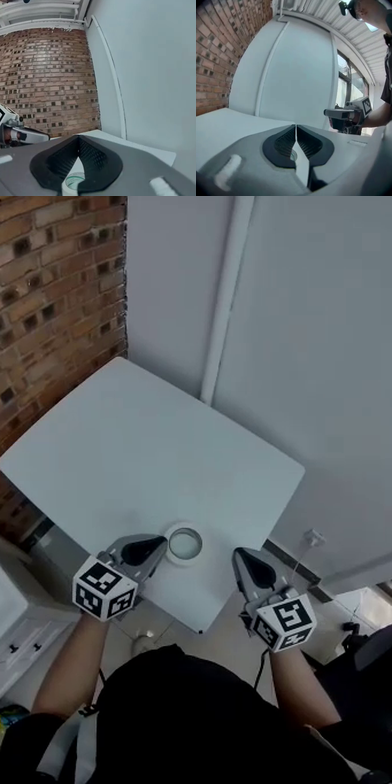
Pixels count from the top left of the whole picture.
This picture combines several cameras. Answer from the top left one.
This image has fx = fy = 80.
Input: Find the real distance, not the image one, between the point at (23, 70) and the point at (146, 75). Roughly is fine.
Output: It comes to 1219 mm.
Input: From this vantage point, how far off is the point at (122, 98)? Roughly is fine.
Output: The depth is 642 mm.
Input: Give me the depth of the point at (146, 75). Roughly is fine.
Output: About 443 mm.
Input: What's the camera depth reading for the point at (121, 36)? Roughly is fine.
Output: The camera is 548 mm from the point at (121, 36).
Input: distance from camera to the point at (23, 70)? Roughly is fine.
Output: Looks like 611 mm.
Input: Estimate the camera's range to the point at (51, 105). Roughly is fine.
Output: The point at (51, 105) sits about 731 mm away.
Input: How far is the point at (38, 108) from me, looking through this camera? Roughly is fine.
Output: About 655 mm from the camera.
